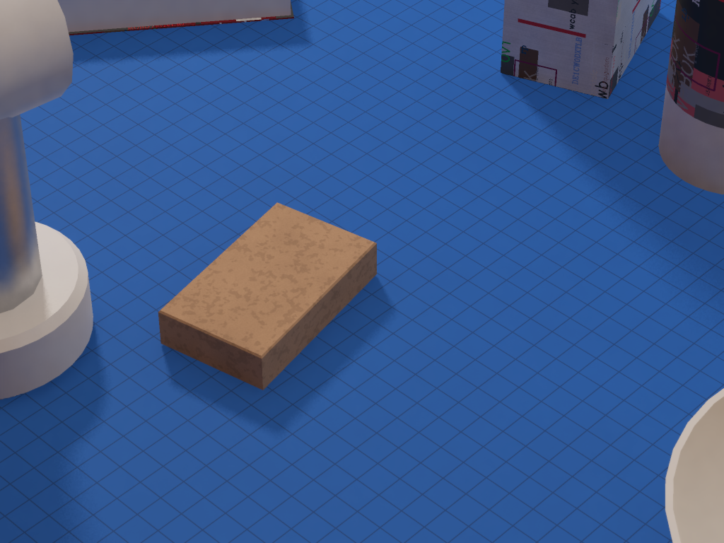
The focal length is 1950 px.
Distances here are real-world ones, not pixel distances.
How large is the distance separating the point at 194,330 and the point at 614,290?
0.202 meters

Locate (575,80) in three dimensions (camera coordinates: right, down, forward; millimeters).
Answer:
(115, -102, 1045)

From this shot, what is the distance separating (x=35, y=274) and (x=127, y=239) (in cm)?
9.2

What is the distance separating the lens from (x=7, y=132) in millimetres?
810

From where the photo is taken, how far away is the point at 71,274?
0.880 meters

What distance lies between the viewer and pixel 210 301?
34.93 inches

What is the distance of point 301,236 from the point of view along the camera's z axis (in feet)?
3.028

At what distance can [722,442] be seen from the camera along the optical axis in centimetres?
79.0

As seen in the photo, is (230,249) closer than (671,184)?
Yes

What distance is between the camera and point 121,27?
1094mm

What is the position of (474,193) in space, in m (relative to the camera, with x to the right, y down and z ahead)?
(0.056, -0.039, 0.982)

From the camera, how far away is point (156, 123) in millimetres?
1027

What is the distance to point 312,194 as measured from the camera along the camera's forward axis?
0.981 m

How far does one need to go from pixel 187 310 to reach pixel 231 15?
270mm

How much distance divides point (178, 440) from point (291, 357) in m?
0.069

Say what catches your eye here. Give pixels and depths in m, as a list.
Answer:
- box (268, 295): 0.891 m

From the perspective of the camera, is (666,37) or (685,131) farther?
(666,37)

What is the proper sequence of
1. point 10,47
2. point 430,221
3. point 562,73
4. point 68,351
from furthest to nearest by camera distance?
point 562,73 → point 430,221 → point 68,351 → point 10,47
